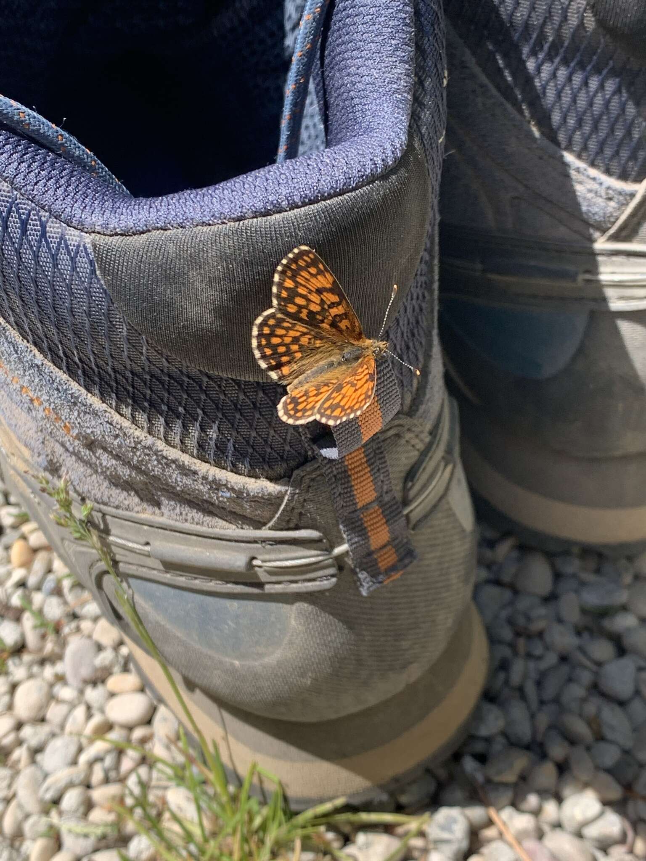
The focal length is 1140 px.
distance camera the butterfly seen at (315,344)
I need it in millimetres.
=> Roughly 235 millimetres from the viewpoint.
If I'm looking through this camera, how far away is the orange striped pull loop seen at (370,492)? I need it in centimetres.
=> About 25.5 centimetres from the camera.
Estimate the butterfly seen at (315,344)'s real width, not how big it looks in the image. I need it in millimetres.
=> Something like 35 millimetres.
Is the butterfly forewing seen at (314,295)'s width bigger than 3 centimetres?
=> no
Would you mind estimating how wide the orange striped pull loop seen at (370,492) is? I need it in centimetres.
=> 1.4 centimetres, roughly.
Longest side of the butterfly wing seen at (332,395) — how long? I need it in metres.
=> Around 0.021 metres long.
